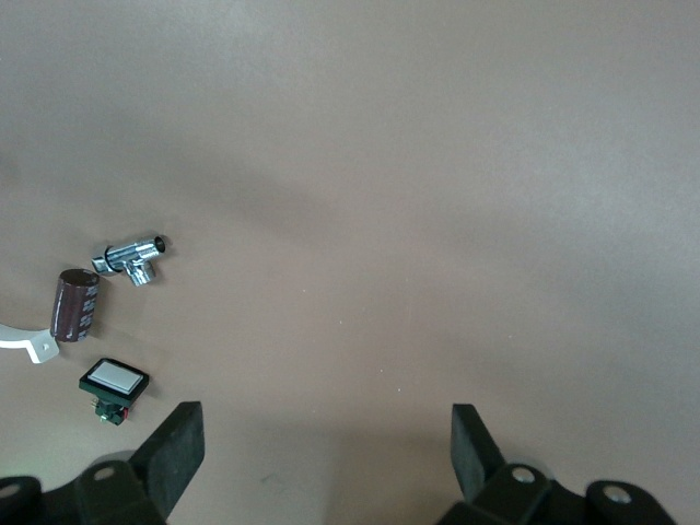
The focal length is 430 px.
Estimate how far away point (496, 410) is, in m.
0.390
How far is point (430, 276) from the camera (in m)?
0.353
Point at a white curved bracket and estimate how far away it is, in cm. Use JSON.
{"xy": [42, 347], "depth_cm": 39.2}
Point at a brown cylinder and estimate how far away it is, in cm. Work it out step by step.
Position in the image: (77, 290)
Endpoints: (68, 341), (80, 269)
Apparent span = √((80 - 68)² + (341 - 269)²) = 73 px
Physical span ≈ 6.6 cm
Distance from the camera = focal length × physical span / apparent span = 430 × 6.6 / 73 = 38.9 cm
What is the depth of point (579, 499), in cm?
10.4
